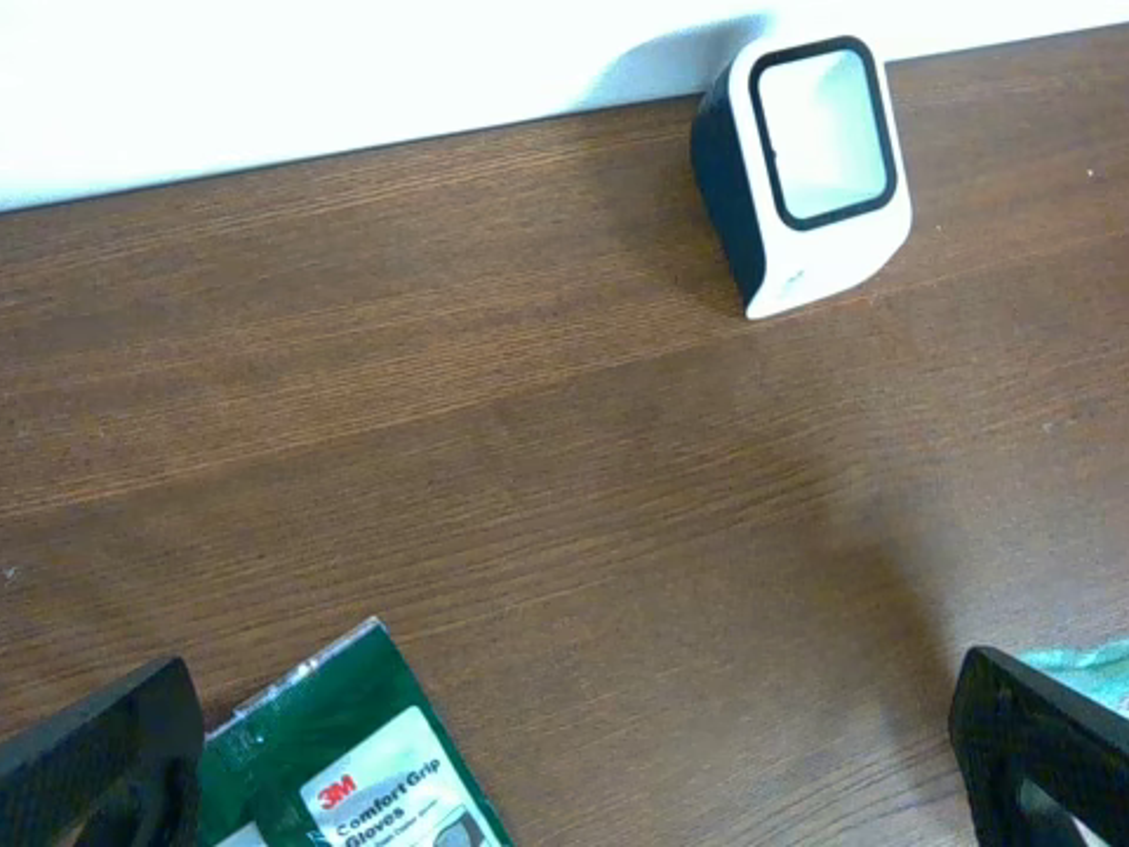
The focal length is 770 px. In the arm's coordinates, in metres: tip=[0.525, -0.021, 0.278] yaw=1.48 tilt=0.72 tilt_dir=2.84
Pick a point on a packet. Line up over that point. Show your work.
Packet: pixel (330, 765)
Where the gripper would land: (469, 631)
Error right in the picture: about -0.059 m
Error up in the picture: about -0.059 m
Picture right, in the arm's axes = (cos(yaw), sin(yaw)) = (cos(1.48), sin(1.48)) = (0.091, 0.996)
Picture up, in the arm's axes = (-sin(yaw), cos(yaw)) = (-0.996, 0.091)
Move = error right * picture right + error up * picture up = -0.059 * (0.091, 0.996) + (-0.059) * (-0.996, 0.091) = (0.053, -0.064) m
New position = tip + move = (0.525, -0.021) + (0.053, -0.064) = (0.578, -0.085) m
Distance to move = sqrt(0.053^2 + (-0.064)^2) = 0.083 m
Lined up before moving (within 0.02 m)? 0.083 >= 0.02, so no
